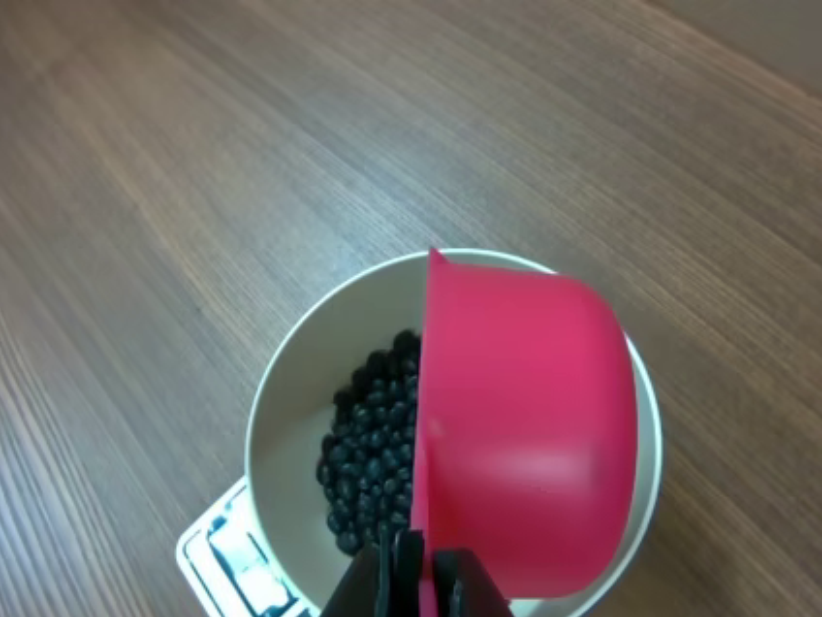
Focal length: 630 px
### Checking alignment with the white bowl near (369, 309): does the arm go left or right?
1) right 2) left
2)

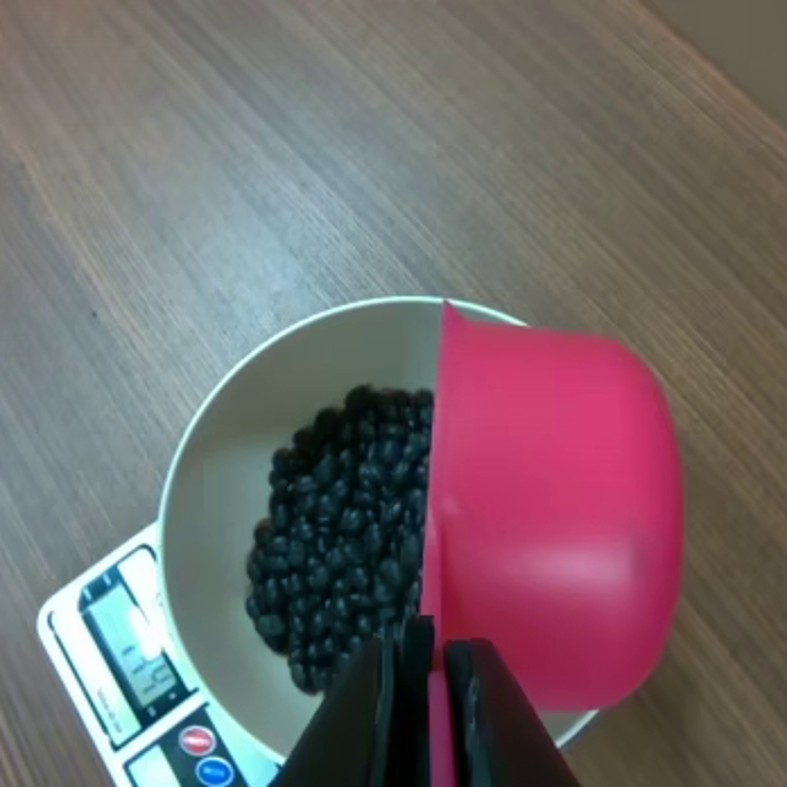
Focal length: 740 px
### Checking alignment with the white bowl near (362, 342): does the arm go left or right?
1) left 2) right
1)

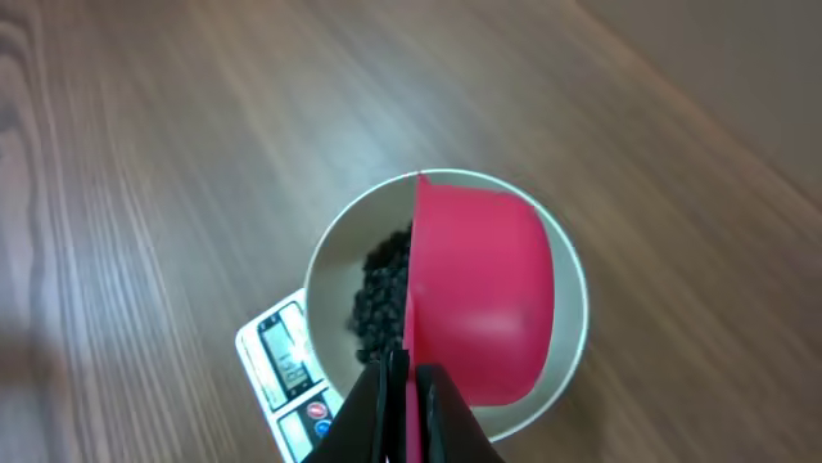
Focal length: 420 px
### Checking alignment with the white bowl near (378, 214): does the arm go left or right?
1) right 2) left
2)

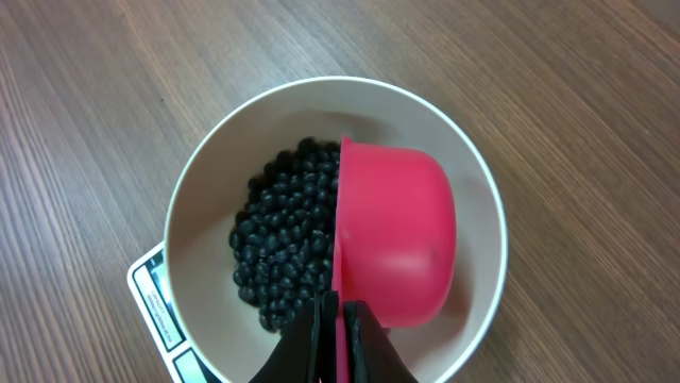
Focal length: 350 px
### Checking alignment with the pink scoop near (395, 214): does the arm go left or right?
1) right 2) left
1)

